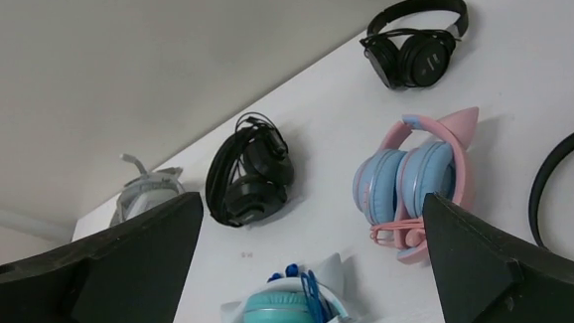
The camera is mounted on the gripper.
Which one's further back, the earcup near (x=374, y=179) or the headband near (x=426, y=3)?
headband
